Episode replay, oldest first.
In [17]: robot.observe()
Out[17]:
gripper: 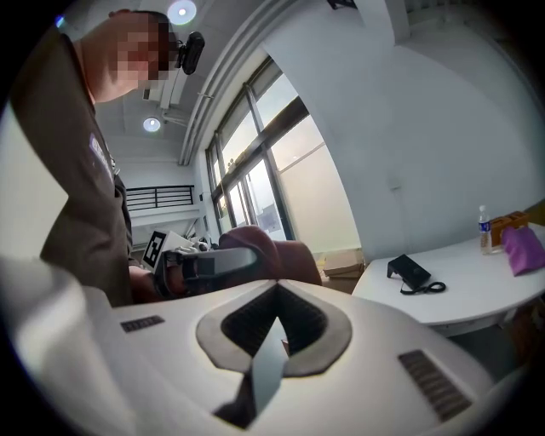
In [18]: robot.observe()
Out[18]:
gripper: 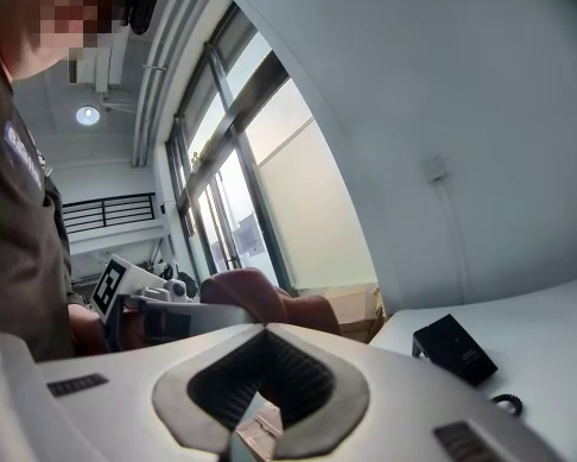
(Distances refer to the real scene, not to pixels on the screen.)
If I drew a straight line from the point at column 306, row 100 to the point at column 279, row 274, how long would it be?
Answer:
1.36 metres
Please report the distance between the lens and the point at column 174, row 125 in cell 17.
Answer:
2.94 metres
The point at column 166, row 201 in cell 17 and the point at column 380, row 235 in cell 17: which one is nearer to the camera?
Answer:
The point at column 380, row 235 in cell 17
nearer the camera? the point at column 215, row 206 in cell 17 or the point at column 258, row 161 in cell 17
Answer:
The point at column 258, row 161 in cell 17
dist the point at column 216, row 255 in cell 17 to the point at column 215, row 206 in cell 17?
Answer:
3.81 metres
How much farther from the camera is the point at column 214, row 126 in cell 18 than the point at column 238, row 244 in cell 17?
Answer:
1.98 metres
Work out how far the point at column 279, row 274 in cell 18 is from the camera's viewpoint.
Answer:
1.62 metres
